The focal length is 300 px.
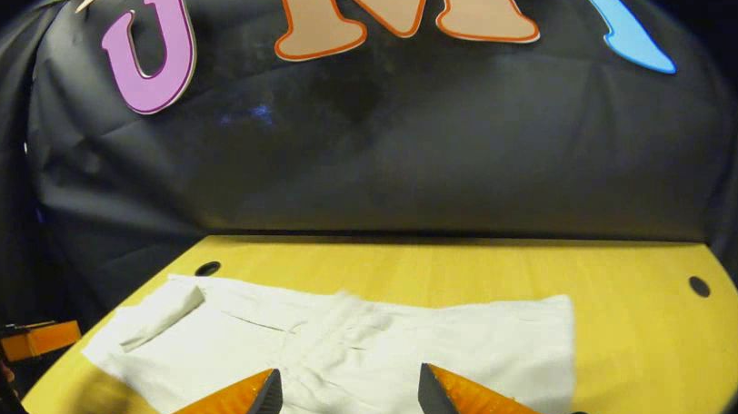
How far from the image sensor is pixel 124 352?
0.859 feet

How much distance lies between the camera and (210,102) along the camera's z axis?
1.400ft

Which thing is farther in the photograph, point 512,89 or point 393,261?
point 393,261

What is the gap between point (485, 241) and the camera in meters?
0.466

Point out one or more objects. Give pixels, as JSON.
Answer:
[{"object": "yellow table", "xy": [635, 344]}, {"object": "white trousers", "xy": [344, 353]}]

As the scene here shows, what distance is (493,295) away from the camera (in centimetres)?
33.4

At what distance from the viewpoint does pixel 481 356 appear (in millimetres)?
184

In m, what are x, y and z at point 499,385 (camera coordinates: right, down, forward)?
(0.100, 0.141, 0.158)

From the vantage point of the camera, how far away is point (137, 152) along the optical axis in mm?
516

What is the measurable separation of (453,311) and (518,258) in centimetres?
20.5

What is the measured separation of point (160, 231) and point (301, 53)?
65.4 cm

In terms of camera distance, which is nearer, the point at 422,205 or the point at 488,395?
the point at 488,395

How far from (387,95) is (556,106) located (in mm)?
242

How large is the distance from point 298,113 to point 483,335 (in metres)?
0.413

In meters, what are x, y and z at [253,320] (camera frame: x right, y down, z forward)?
(-0.151, 0.164, 0.330)

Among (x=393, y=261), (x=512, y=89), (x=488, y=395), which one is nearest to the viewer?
(x=488, y=395)

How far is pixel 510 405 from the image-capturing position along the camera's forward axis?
0.084m

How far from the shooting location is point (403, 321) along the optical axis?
264 mm
